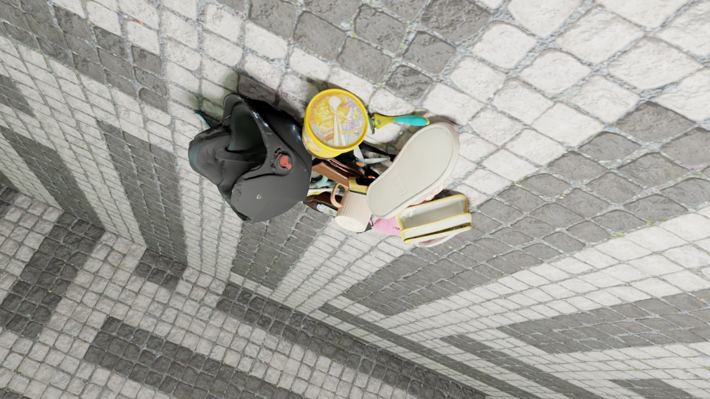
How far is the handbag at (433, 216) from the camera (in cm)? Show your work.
Edge pixels: (400, 232), (471, 214)
Physical size ≈ 16.9 cm
Apparent size = √((471 - 400)² + (232 - 214)²) = 73 px
Focal length ≈ 510 px
Distance from the camera = focal length × physical size / apparent size = 510 × 16.9 / 73 = 118.1 cm
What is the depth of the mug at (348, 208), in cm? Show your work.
Edge pixels: (336, 184), (364, 231)
Physical size ≈ 13.2 cm
Apparent size = √((364 - 336)² + (231 - 184)²) = 55 px
Distance from the camera = focal length × physical size / apparent size = 510 × 13.2 / 55 = 122.4 cm
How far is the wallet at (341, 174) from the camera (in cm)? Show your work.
Edge pixels: (313, 162), (365, 176)
Physical size ≈ 12.2 cm
Apparent size = √((365 - 313)² + (176 - 162)²) = 54 px
Distance from the camera = focal length × physical size / apparent size = 510 × 12.2 / 54 = 115.2 cm
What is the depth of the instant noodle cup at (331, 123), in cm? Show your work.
Edge pixels: (335, 88), (335, 157)
Physical size ≈ 13.1 cm
Apparent size = 157 - 88 = 69 px
Distance from the camera = focal length × physical size / apparent size = 510 × 13.1 / 69 = 96.8 cm
